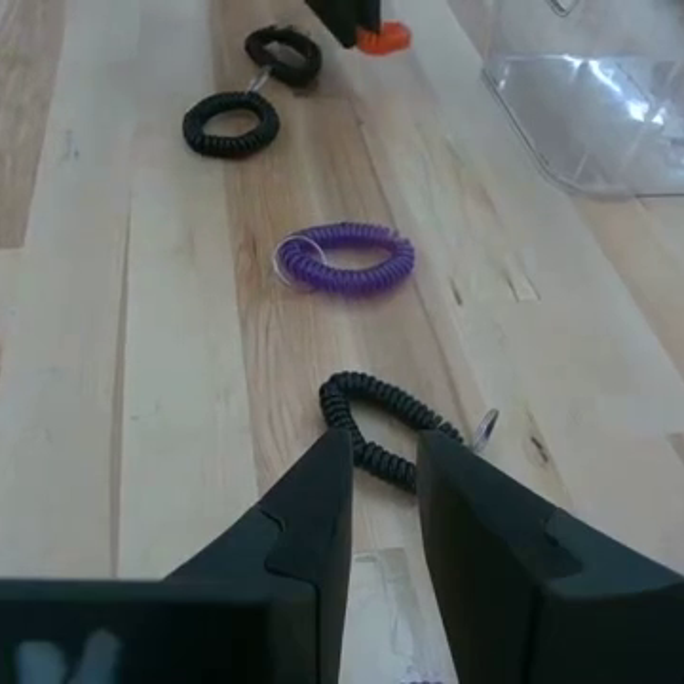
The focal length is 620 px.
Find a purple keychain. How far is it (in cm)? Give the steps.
Pixel: (299, 257)
Endpoints: (274, 259), (413, 259)
Size in the image = 413 - 274 = 139 px
Physical size ≈ 5.9 cm
Depth = focal length × physical size / size in the image = 620 × 5.9 / 139 = 26.3 cm
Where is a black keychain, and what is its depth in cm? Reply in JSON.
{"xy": [295, 75], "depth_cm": 35.3}
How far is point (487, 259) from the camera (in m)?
0.281
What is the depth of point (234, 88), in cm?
35.1
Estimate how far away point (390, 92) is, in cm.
36.4
